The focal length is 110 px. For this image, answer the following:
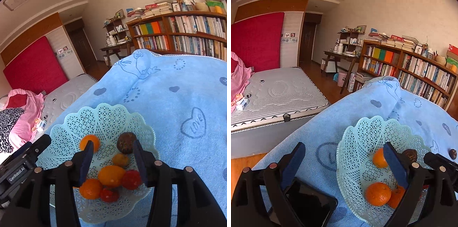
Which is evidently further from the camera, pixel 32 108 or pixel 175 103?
pixel 32 108

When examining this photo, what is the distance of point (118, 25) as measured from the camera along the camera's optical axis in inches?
70.85

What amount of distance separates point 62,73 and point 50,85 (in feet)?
1.65

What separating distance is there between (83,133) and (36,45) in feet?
11.31

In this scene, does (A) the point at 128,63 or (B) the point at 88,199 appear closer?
(B) the point at 88,199

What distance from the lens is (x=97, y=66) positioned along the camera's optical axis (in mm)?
3912

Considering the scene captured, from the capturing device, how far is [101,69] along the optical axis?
3351 mm

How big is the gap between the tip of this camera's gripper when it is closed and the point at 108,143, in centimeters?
9.1

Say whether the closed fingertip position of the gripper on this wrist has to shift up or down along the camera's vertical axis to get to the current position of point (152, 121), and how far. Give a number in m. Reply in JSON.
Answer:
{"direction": "up", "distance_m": 0.022}

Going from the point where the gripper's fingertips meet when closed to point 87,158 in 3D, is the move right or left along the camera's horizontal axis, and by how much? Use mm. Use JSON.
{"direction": "left", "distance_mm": 25}

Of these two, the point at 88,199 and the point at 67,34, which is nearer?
the point at 88,199

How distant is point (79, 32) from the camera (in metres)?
4.12

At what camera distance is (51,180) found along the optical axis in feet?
0.20

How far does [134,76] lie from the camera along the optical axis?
0.31 meters

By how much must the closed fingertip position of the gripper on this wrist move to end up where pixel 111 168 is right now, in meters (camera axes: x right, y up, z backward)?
(-0.004, -0.043, -0.018)

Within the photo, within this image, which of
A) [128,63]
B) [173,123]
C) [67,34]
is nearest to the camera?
[173,123]

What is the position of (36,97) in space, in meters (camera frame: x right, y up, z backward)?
(-1.608, 0.340, -1.808)

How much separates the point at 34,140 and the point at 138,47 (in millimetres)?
2159

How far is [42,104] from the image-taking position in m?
1.77

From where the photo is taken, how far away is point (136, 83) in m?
0.32

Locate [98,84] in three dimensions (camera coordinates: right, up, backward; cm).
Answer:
(-4.5, 8.7, -31.1)

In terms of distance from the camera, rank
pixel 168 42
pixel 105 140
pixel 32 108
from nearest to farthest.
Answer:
pixel 105 140
pixel 168 42
pixel 32 108

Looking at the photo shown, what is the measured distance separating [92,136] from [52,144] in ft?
0.30

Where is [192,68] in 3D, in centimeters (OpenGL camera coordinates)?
(29.0, 16.9, -29.2)

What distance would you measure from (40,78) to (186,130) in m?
3.41

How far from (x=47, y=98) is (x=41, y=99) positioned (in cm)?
13.5

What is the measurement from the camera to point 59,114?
3.857 feet
